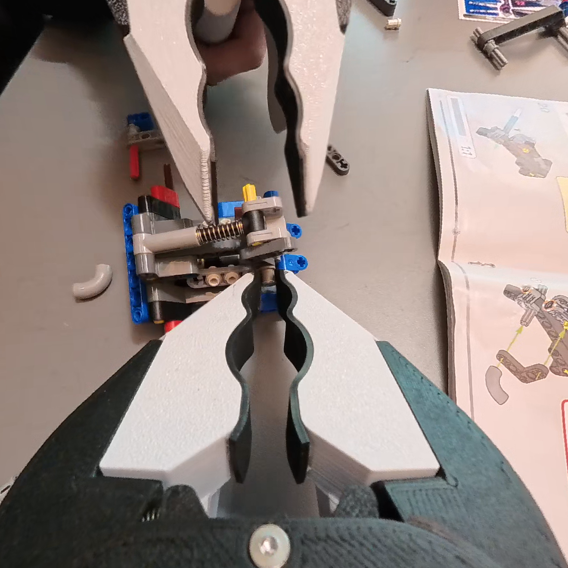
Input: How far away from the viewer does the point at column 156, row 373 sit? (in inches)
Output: Maybe 3.2 in.
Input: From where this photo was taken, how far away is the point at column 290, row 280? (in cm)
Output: That's 12.3 cm.
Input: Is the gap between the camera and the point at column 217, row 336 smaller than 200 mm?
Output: Yep.
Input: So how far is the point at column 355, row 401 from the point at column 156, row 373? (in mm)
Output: Roughly 47 mm in a straight line.
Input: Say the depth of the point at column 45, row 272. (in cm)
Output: The depth is 17.5 cm.
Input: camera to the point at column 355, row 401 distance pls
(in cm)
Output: It's roughly 7.6 cm from the lens.
